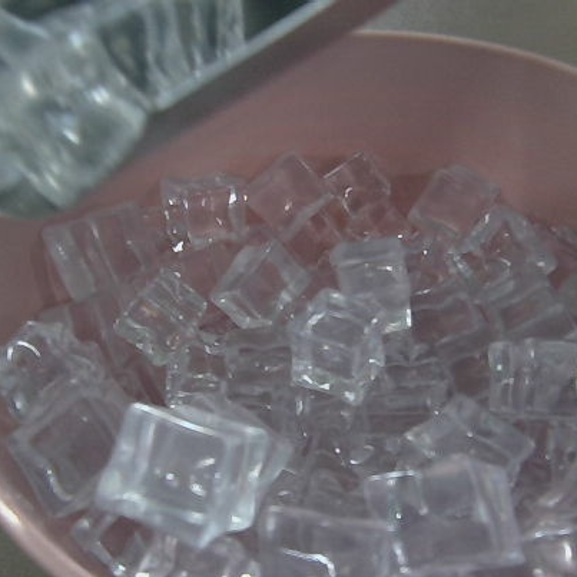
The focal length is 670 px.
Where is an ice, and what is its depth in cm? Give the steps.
Pixel: (370, 265)
Endpoints: (343, 292), (408, 279)
Apparent span = √((408 - 343)² + (292 - 279)²) = 66 px
Actual span ≈ 2.0 cm
Distance = focal length × actual span / apparent span = 670 × 2.0 / 66 = 20.3 cm
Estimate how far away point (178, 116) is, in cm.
13.3
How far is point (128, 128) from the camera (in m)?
0.13
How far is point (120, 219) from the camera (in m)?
0.21
